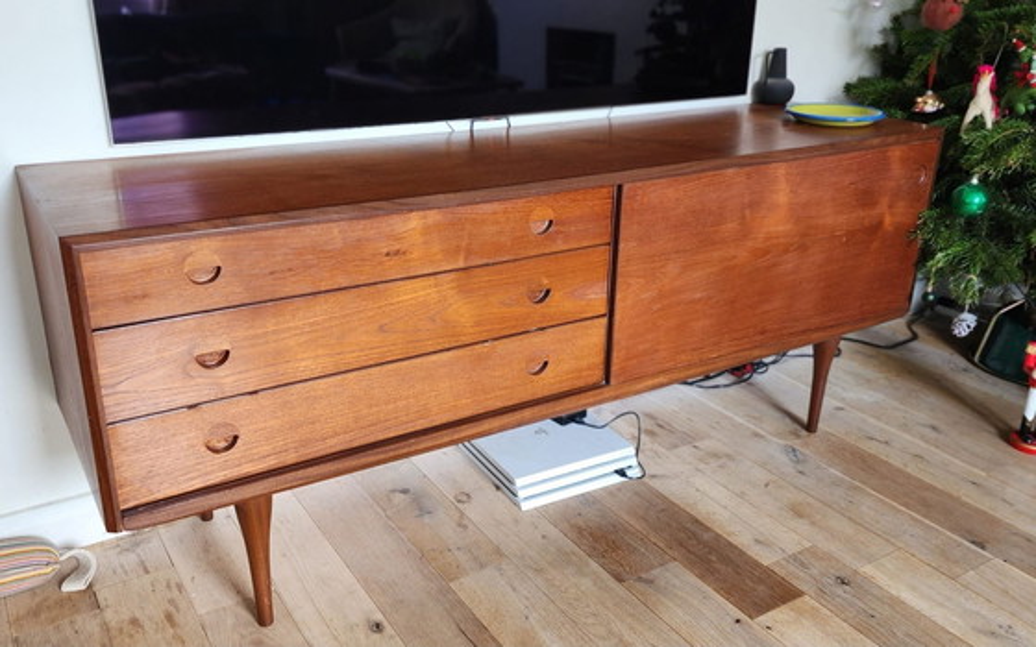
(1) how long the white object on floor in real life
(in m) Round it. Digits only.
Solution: 0.3
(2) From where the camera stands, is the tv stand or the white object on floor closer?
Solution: tv stand
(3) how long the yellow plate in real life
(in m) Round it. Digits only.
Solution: 0.2
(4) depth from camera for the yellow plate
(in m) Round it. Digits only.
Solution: 3.1
